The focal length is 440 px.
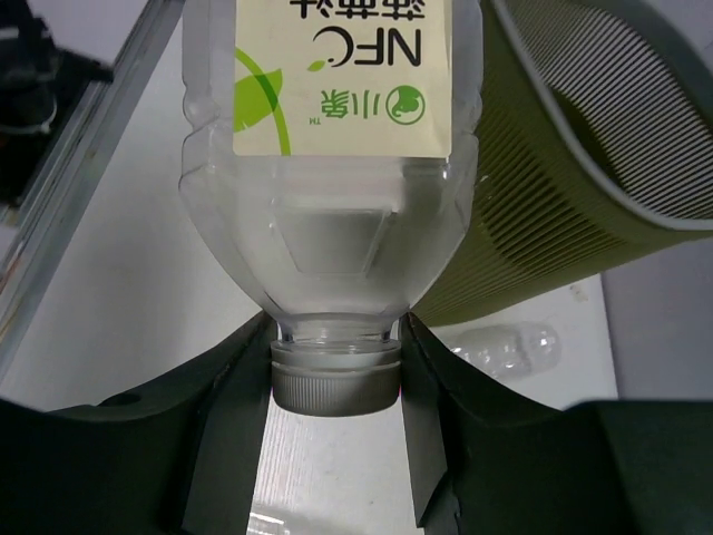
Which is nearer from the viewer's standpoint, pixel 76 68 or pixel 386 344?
pixel 386 344

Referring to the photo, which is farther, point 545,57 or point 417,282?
point 545,57

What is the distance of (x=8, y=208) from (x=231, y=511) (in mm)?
448

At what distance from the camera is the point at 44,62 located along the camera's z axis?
1.181ft

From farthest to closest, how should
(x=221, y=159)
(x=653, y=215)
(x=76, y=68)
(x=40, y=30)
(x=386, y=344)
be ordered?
(x=76, y=68) → (x=40, y=30) → (x=653, y=215) → (x=386, y=344) → (x=221, y=159)

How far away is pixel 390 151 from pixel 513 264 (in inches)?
11.13

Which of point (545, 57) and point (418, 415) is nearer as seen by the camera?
point (418, 415)

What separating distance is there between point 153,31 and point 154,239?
0.296 meters

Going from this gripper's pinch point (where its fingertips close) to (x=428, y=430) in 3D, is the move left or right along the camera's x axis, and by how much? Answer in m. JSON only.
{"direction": "right", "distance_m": 0.020}

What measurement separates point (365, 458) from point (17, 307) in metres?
0.351

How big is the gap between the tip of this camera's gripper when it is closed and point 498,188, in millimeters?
219

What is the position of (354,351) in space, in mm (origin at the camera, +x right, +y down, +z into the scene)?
(-1, 20, 113)

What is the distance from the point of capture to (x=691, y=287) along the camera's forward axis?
55.0cm

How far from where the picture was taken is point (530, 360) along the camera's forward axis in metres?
0.562

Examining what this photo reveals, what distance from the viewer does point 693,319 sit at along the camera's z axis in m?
0.540

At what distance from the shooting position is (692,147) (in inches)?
15.83

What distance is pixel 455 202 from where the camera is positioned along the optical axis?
10.4cm

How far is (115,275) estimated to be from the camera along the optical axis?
42.0 centimetres

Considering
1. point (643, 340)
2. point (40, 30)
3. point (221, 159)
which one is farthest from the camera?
point (643, 340)

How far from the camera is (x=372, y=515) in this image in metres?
0.419

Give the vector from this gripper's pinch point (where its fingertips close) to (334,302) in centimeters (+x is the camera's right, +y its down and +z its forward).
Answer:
(0.1, -0.9, -3.7)

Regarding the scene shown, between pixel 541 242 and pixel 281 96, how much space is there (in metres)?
0.270

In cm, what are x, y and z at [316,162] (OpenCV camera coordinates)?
(-0.9, -2.5, 9.8)

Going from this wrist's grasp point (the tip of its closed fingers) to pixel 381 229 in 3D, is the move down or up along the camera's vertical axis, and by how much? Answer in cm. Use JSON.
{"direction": "up", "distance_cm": 2.7}

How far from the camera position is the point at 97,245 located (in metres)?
0.425

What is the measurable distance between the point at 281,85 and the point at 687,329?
63.2cm

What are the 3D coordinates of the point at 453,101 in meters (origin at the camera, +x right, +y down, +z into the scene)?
(0.022, -0.039, 0.098)
